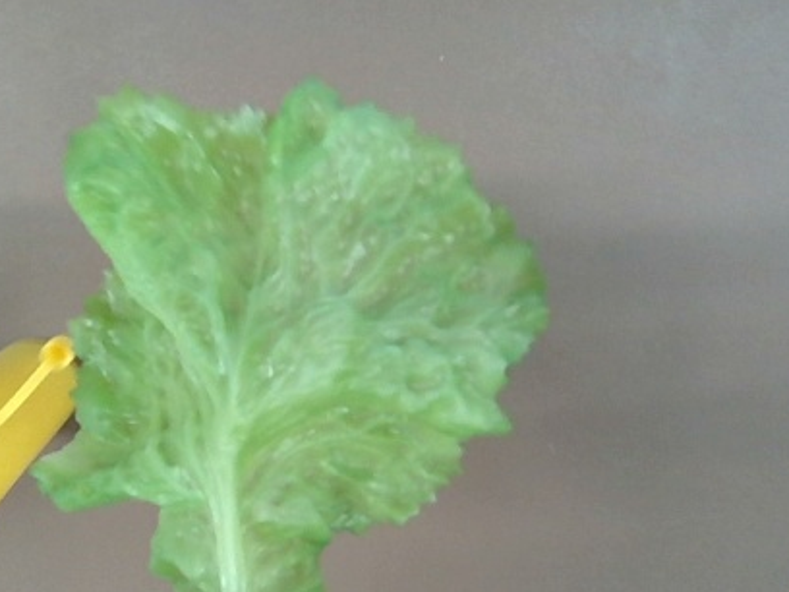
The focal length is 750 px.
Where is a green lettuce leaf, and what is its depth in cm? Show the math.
Location: (312, 316)
Endpoints: (68, 174), (446, 482)
Span in the image = √((446 − 68)² + (482 − 174)²) = 488 px
True span ≈ 11.8 cm
Depth = focal length × true span ÷ span in the image = 750 × 11.8 ÷ 488 = 18.1 cm
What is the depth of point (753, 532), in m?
0.420
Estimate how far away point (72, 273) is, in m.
0.372
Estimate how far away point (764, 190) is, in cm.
36.2
